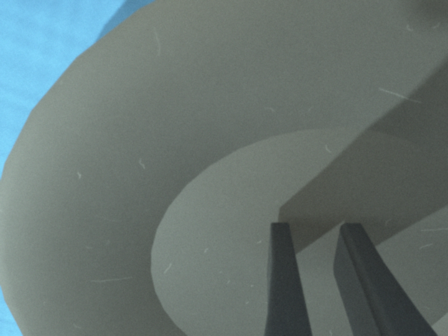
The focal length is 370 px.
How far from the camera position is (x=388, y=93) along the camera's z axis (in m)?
0.072

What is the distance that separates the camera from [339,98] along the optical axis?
0.073 meters

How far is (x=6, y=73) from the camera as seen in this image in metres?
0.080

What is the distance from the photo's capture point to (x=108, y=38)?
0.202 feet

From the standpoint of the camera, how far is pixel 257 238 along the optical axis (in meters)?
0.097

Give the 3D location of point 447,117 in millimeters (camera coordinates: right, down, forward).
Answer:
(45, -10, 76)

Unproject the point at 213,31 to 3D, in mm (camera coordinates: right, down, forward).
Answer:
(-2, -23, 62)

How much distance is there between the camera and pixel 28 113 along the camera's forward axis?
0.277 feet

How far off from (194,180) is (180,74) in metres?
0.029

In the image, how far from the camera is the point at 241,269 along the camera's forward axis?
103 mm

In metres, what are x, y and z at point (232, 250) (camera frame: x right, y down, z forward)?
(0.002, 0.022, 0.099)

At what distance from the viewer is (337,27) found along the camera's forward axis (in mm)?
63

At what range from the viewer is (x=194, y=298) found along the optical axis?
0.109 m

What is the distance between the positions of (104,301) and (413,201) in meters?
0.084
